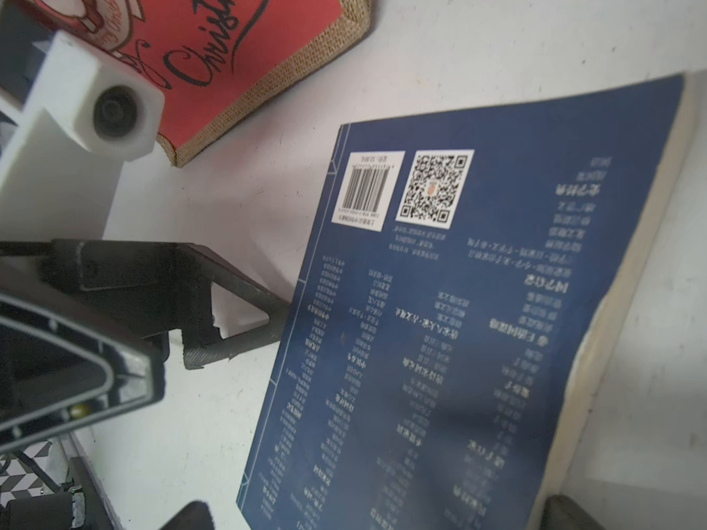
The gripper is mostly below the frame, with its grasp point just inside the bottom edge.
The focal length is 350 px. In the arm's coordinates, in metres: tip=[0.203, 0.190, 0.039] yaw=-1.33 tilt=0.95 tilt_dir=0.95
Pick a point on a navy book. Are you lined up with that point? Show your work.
Navy book: at (490, 215)
Going straight down, the gripper lands at: (402, 495)
Offset right in the image: about 0.034 m
Offset up in the image: about 0.080 m
Image right, in the arm's axes = (cos(yaw), sin(yaw)) = (cos(-1.33), sin(-1.33)) = (0.238, -0.971)
Image up, in the arm's axes = (-sin(yaw), cos(yaw)) = (0.971, 0.238)
Move = offset right * image right + offset up * image up = 0.034 * (0.238, -0.971) + 0.080 * (0.971, 0.238) = (0.086, -0.014) m
Target = tip + move = (0.203, 0.190) + (0.086, -0.014) = (0.289, 0.176) m
Length of the move = sqrt(0.086^2 + (-0.014)^2) = 0.087 m
Lined up (within 0.02 m)? 0.087 >= 0.02, so no
